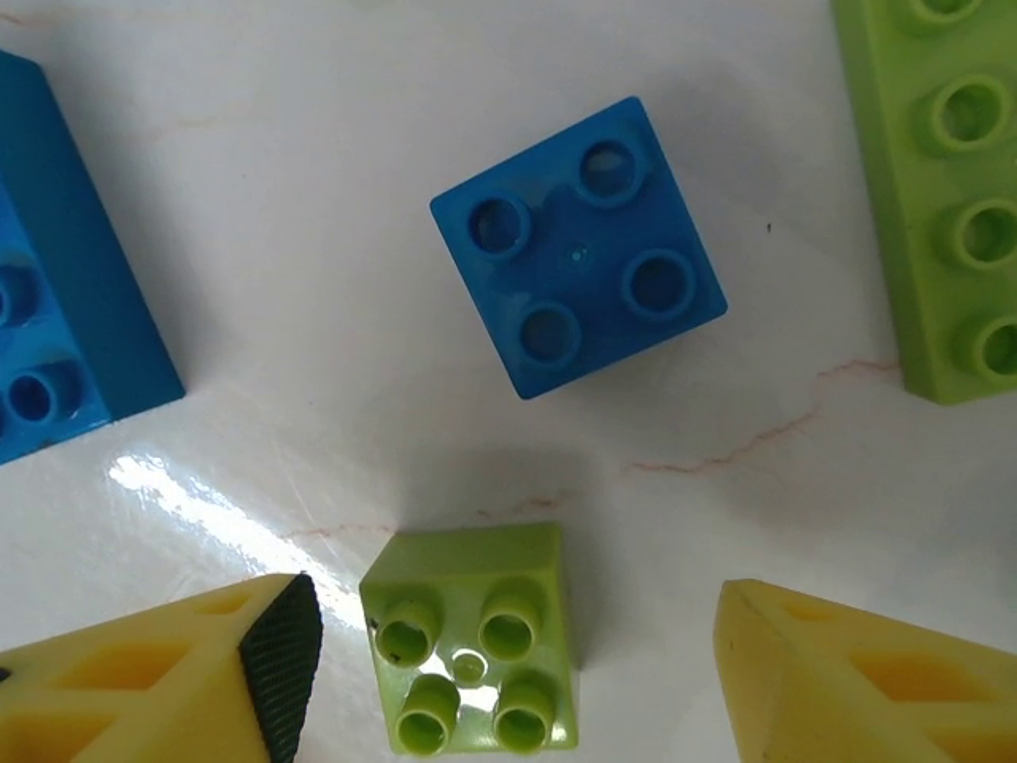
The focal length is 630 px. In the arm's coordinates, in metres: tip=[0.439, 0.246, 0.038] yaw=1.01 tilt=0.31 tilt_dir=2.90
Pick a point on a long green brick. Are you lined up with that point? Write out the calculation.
Long green brick: pixel (938, 191)
Where the gripper would land: (514, 603)
Offset right in the picture ≈ 0.058 m
Offset up in the picture ≈ 0.061 m
Picture right, in the arm's axes = (cos(yaw), sin(yaw)) = (cos(1.01), sin(1.01)) = (0.532, 0.847)
Picture up, in the arm's axes = (-sin(yaw), cos(yaw)) = (-0.847, 0.532)
Move = offset right · picture right + offset up · picture up = 0.058 · (0.532, 0.847) + 0.061 · (-0.847, 0.532) = (-0.021, 0.082) m
New position = tip + move = (0.439, 0.246) + (-0.021, 0.082) = (0.418, 0.328) m
Length of the move = √((-0.021)² + 0.082²) = 0.085 m
Lined up (within 0.02 m)? 0.085 ≥ 0.02, so no
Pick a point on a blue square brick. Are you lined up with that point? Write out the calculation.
Blue square brick: pixel (577, 247)
Where the gripper would land: (514, 603)
Offset right in the picture ≈ 0.008 m
Offset up in the picture ≈ 0.052 m
Picture right, in the arm's axes = (cos(yaw), sin(yaw)) = (cos(1.01), sin(1.01)) = (0.532, 0.847)
Picture up, in the arm's axes = (-sin(yaw), cos(yaw)) = (-0.847, 0.532)
Move = offset right · picture right + offset up · picture up = 0.008 · (0.532, 0.847) + 0.052 · (-0.847, 0.532) = (-0.040, 0.034) m
New position = tip + move = (0.439, 0.246) + (-0.040, 0.034) = (0.399, 0.280) m
Length of the move = √((-0.040)² + 0.034²) = 0.052 m
Lined up (within 0.02 m)? 0.052 ≥ 0.02, so no
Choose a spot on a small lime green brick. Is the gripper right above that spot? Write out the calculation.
Small lime green brick: pixel (472, 660)
Where the gripper would land: (514, 603)
Offset right in the picture ≈ -0.007 m
Offset up in the picture ≈ -0.010 m
Picture right, in the arm's axes = (cos(yaw), sin(yaw)) = (cos(1.01), sin(1.01)) = (0.532, 0.847)
Picture up, in the arm's axes = (-sin(yaw), cos(yaw)) = (-0.847, 0.532)
Move = offset right · picture right + offset up · picture up = -0.007 · (0.532, 0.847) + (-0.010) · (-0.847, 0.532) = (0.005, -0.011) m
New position = tip + move = (0.439, 0.246) + (0.005, -0.011) = (0.444, 0.235) m
Length of the move = √(0.005² + (-0.011)²) = 0.012 m
Lined up (within 0.02 m)? 0.012 < 0.02, so yes
